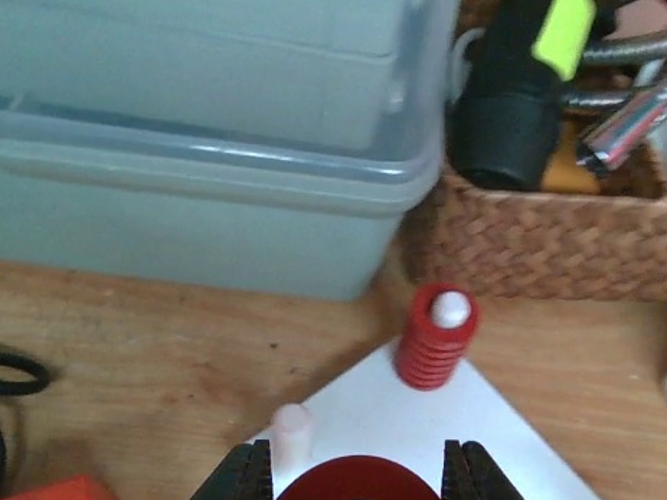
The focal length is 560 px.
Input: what depth is the white peg plate located at (519, 456) at
[inches] Just the number.
Output: 10.1
Input: Is the large spring located at (360, 487) or is the grey-green lidded bin located at (160, 65) the farther one from the camera?
Output: grey-green lidded bin
Input: Tell me how wide the small red spring located at (432, 339) is. [inches] Just the number.
Output: 1.1
Input: ok so the bare peg located at (291, 428) and the small red spring located at (432, 339), which one is further away from the camera in this shot
Output: small red spring
Input: Camera distance of the wicker basket located at (576, 224)? [inches] Just the number.
Output: 10.4
